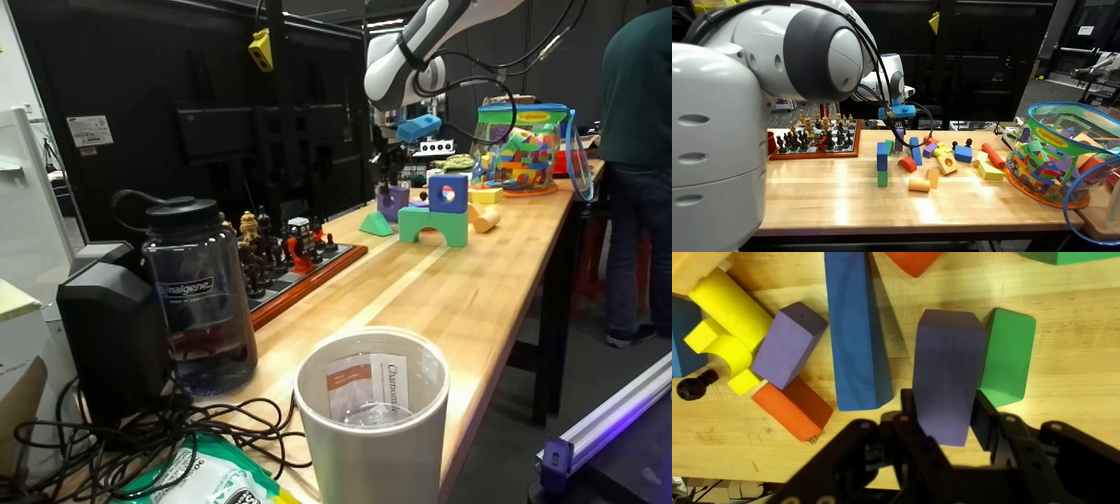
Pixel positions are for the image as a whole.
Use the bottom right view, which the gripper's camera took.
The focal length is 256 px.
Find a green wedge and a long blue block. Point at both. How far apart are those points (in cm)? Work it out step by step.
Green wedge: pixel (1008, 356), depth ≈ 21.2 cm
Long blue block: pixel (852, 340), depth ≈ 21.8 cm
Gap in the image plane ≈ 13.0 cm
Depth gap = 21.8 - 21.2 = 0.6 cm
Straight-line distance = sqrt(gap in the image plane^2 + depth gap^2) = sqrt(13.0^2 + 0.6^2) = 13.0 cm
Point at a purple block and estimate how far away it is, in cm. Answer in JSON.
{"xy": [949, 368], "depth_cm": 14.2}
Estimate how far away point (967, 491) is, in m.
0.073
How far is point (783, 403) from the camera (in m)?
0.271
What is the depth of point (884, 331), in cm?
25.5
